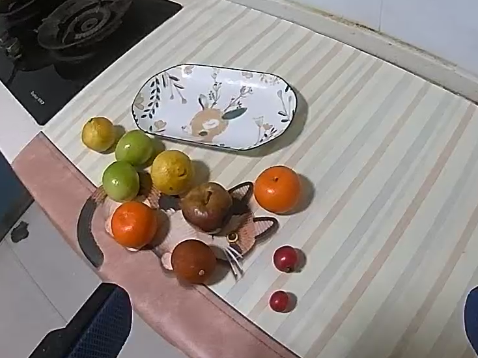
[request] depth from camera for the oval floral plate
Give it in m.
[reply] 0.650 m
[request] Any idea how wide the brown fruit at pixel <208, 203> is (m)?
[reply] 0.061 m
[request] What is the distance between the camera and the brown fruit at pixel <208, 203> (m)?
[reply] 0.494 m
